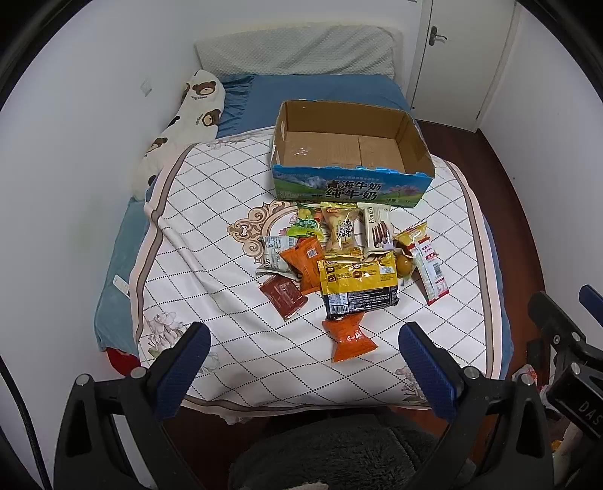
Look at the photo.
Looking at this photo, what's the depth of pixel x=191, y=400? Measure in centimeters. 35.8 cm
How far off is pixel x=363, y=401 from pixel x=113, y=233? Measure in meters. 1.102 m
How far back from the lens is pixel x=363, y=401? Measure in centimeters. 33.1 cm
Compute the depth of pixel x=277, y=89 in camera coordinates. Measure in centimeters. 121.9 cm
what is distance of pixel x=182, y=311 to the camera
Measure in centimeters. 41.7 cm
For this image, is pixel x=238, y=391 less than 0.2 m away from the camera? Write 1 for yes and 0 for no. 0
